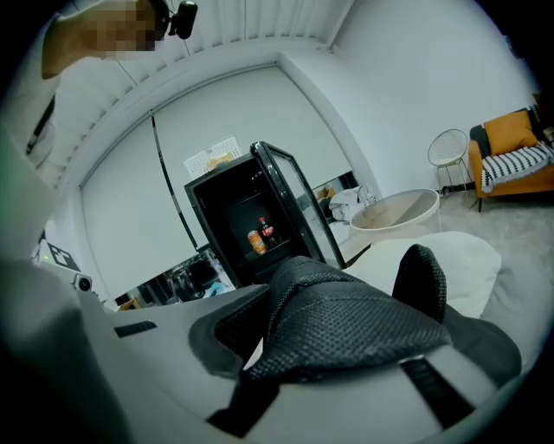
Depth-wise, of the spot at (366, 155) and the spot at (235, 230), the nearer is the spot at (235, 230).
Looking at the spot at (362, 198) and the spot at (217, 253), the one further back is the spot at (362, 198).
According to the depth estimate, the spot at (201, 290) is 101.3 centimeters from the camera.
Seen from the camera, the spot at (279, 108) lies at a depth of 114.2 centimeters.
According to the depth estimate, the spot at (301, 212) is 51.2 centimeters from the camera.
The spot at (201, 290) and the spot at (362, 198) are 164.2 centimeters apart.
